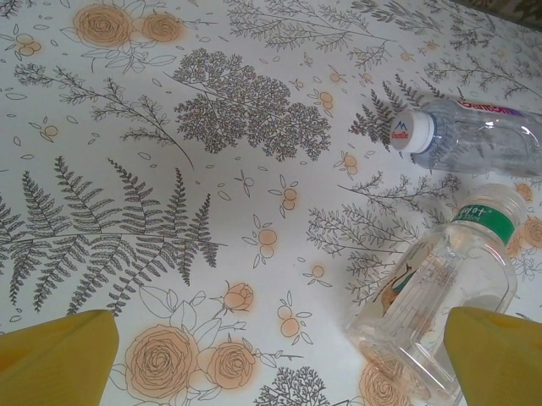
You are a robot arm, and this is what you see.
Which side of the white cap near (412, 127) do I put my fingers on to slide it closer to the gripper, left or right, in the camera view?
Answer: right
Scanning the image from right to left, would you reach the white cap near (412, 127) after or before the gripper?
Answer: before
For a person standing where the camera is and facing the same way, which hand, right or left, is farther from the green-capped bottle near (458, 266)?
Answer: left
